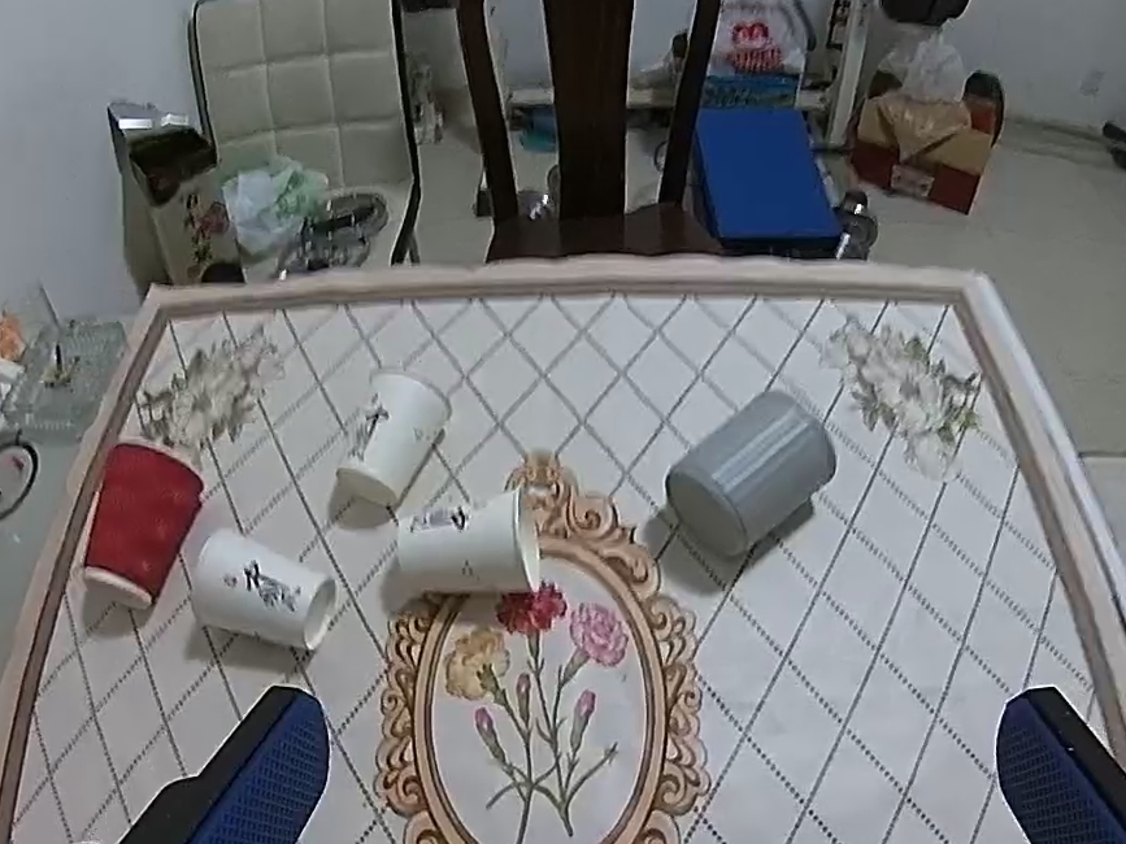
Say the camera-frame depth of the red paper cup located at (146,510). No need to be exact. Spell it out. fifty-one centimetres
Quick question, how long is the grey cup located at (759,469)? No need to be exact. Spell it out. twelve centimetres
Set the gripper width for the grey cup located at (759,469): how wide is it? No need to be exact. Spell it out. eight centimetres
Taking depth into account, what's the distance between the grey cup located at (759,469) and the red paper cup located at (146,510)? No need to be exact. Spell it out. forty-five centimetres
